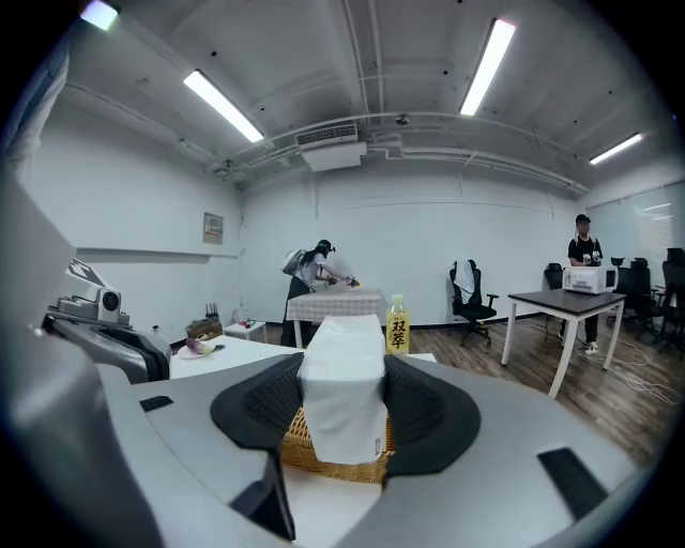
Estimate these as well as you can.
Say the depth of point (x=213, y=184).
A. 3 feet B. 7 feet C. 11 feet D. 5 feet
B
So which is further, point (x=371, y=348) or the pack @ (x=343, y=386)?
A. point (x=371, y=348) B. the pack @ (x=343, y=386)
A
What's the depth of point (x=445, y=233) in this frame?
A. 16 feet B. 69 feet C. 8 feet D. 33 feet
C
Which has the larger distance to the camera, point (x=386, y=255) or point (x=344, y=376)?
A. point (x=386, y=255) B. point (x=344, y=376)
A
